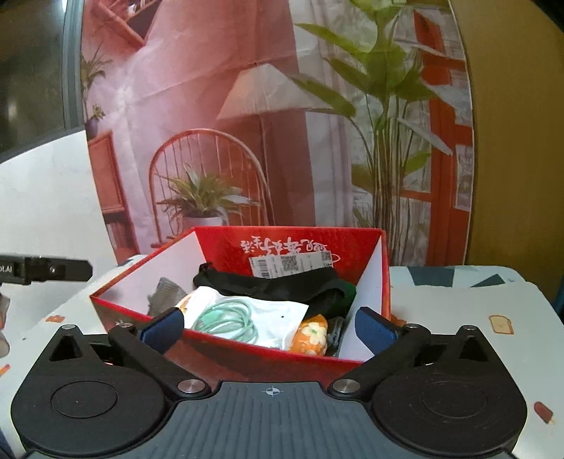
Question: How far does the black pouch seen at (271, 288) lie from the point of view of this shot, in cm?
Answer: 37.2

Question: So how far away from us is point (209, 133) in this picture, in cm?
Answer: 65.0

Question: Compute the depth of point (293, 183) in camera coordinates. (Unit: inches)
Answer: 25.0

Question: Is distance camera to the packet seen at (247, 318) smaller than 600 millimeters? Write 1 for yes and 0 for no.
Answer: 1

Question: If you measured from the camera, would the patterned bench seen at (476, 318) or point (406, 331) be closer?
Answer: point (406, 331)

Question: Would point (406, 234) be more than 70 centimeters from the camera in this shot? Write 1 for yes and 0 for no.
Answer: 0

